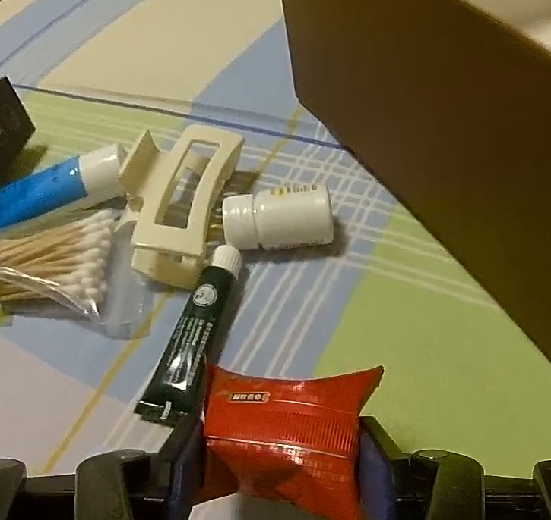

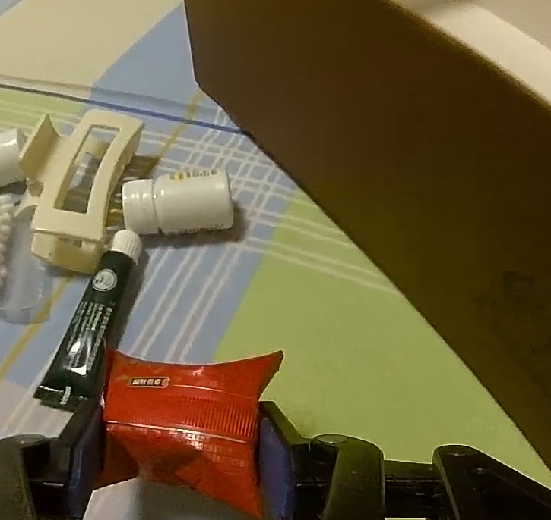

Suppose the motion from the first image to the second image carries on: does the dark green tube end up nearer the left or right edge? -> Left
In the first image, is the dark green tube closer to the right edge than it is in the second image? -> Yes
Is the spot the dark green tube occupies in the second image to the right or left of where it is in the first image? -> Left
